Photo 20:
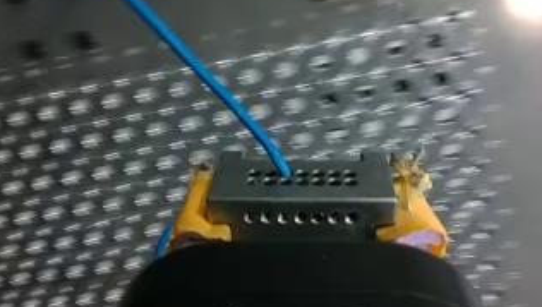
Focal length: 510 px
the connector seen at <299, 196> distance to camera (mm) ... 119
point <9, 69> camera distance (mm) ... 301
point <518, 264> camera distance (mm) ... 289
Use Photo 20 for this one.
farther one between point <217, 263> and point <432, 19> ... point <432, 19>
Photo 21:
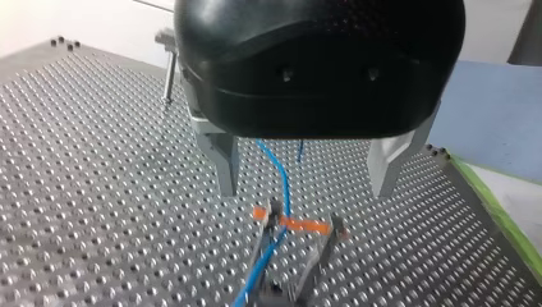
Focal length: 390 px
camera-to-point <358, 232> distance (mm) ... 477
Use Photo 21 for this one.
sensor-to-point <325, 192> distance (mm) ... 538
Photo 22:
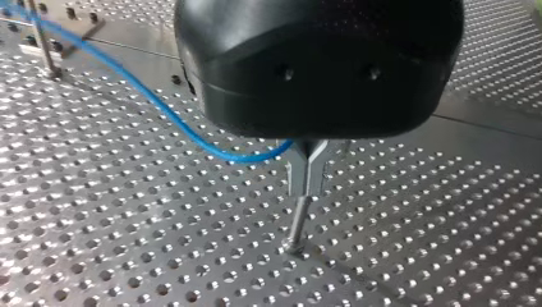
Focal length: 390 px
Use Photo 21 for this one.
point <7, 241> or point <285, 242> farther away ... point <285, 242>
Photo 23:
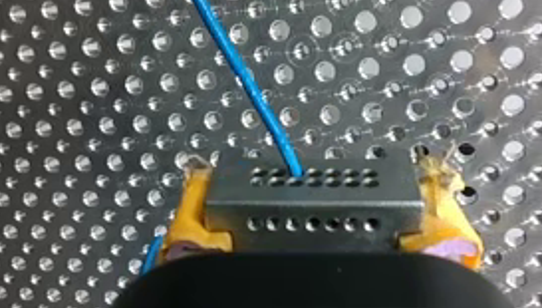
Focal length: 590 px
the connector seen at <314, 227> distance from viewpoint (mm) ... 119
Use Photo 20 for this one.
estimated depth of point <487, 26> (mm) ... 257
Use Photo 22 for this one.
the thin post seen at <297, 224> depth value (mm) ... 278
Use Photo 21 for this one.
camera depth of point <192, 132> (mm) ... 580
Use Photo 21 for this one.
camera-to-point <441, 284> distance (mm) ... 434
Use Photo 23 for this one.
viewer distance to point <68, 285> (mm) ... 359
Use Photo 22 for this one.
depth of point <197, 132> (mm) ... 376
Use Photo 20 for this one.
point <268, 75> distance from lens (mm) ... 281
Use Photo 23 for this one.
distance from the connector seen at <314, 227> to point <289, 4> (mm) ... 169
